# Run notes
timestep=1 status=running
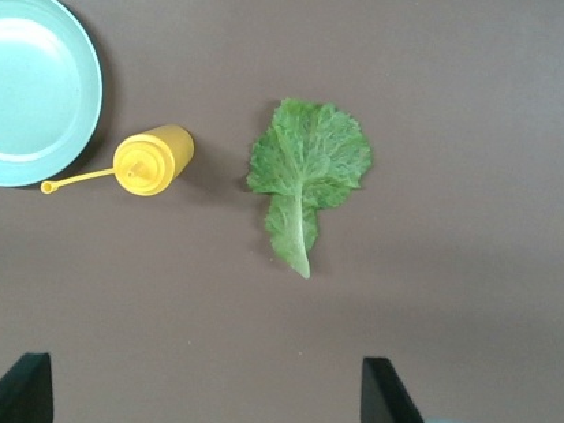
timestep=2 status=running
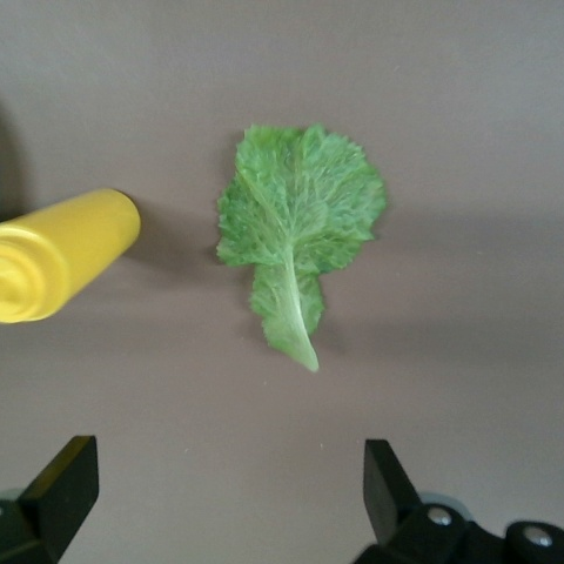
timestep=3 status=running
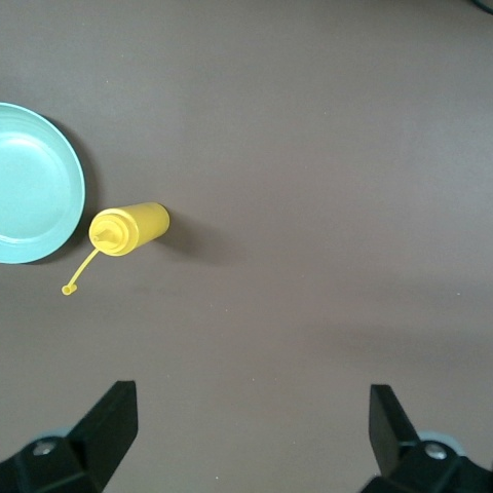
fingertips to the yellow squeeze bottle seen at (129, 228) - 0.28 m
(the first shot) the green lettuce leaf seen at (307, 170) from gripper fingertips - 0.37 m
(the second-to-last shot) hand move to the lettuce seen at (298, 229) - right 0.04 m / up 0.08 m / forward 0.16 m
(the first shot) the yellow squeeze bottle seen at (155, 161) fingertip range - 0.24 m
